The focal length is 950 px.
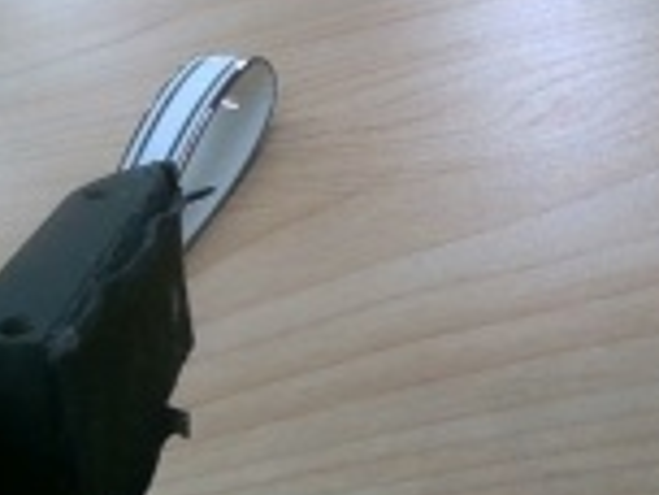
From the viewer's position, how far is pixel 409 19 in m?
0.252

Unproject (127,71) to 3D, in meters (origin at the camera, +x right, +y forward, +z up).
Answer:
(-0.057, 0.268, 0.050)

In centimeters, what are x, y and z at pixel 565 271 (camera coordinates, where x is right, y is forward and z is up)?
(4.4, 17.4, -0.4)

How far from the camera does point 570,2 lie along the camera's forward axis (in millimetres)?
239

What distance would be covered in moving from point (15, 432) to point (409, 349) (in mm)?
105

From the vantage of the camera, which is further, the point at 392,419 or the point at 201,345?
the point at 201,345

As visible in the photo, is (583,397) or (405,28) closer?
(583,397)

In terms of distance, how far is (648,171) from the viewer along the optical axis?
0.614 feet

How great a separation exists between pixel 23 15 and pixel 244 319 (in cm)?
17.8

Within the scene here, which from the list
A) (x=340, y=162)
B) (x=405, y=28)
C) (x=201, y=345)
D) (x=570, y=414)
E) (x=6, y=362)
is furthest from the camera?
(x=405, y=28)

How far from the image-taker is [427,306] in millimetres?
176

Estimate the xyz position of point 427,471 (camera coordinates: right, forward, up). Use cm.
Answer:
(1.6, 15.2, -3.5)

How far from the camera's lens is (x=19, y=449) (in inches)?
2.84

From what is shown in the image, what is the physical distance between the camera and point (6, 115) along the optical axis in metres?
0.267

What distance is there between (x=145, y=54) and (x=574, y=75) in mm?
126

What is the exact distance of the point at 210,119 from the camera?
21.0 centimetres

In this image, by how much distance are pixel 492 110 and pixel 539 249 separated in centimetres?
4.7

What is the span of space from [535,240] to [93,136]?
0.408ft

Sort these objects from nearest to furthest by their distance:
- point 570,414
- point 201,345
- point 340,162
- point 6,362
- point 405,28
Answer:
1. point 6,362
2. point 570,414
3. point 201,345
4. point 340,162
5. point 405,28

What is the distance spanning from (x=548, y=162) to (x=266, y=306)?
0.066 meters

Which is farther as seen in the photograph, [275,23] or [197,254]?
[275,23]

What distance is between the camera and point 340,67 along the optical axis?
244 millimetres

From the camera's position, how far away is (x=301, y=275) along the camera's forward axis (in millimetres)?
191
